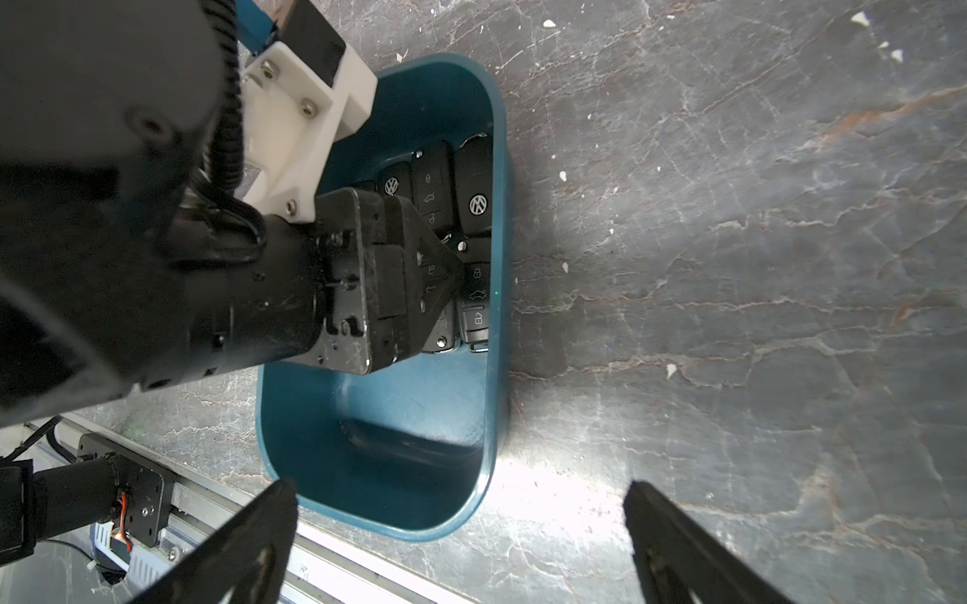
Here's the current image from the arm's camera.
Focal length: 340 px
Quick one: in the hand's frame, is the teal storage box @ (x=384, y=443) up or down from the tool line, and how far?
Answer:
down: 111 mm
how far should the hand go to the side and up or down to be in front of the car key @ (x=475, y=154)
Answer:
right: 4 mm; up: 70 mm
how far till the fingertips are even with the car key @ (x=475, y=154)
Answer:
182 mm
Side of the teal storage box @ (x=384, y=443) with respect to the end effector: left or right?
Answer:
left
